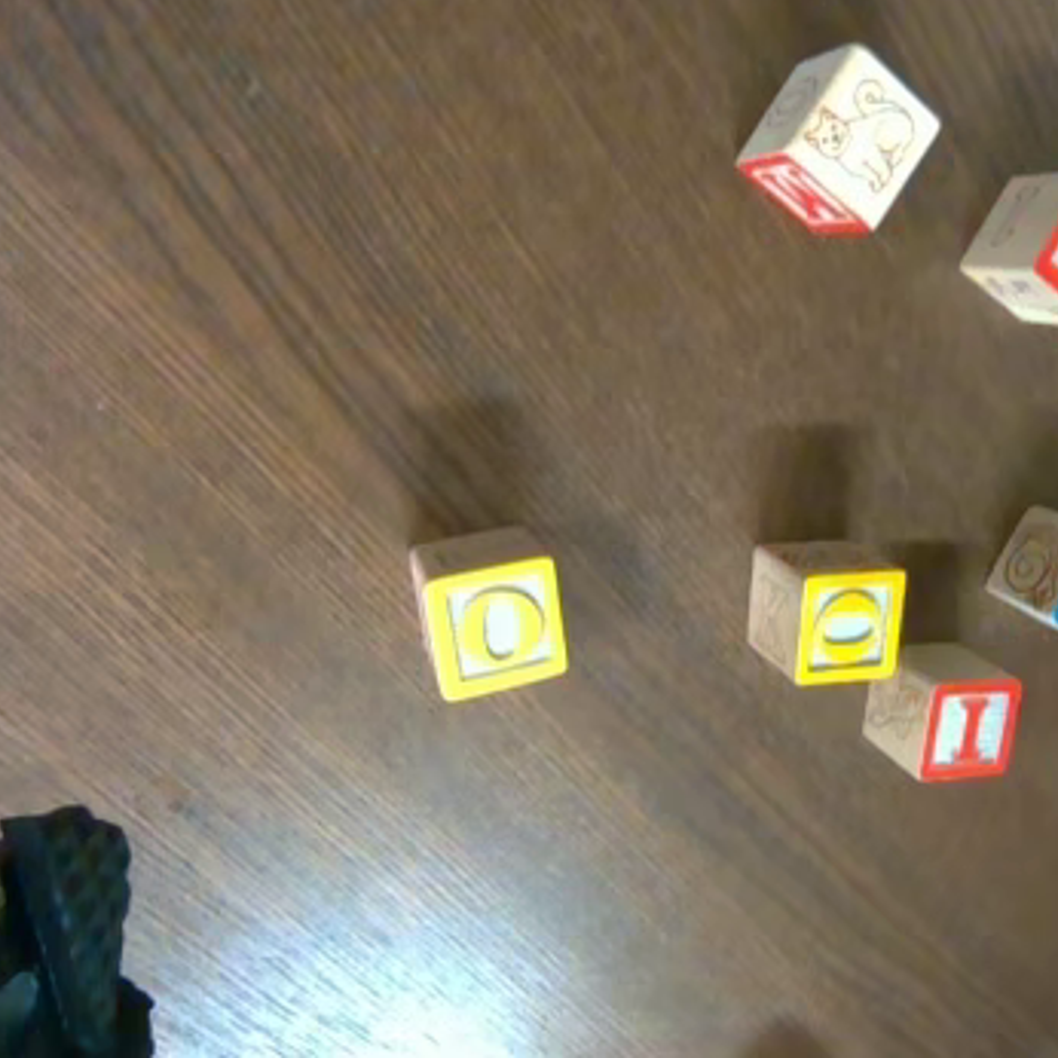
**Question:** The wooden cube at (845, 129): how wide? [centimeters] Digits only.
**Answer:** 3.7

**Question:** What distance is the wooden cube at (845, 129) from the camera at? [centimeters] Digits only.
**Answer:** 22.8

